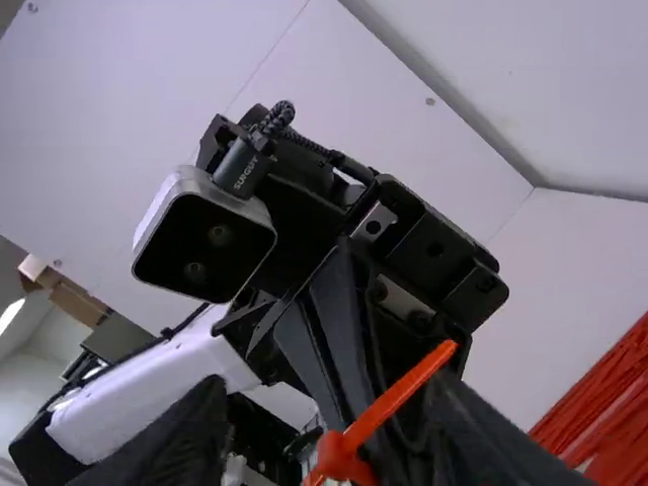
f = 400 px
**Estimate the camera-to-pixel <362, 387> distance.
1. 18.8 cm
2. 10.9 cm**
2. 10.9 cm

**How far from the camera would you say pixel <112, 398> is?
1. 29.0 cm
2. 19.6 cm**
1. 29.0 cm

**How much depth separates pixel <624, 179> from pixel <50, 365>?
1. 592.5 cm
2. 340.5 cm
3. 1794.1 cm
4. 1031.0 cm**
2. 340.5 cm

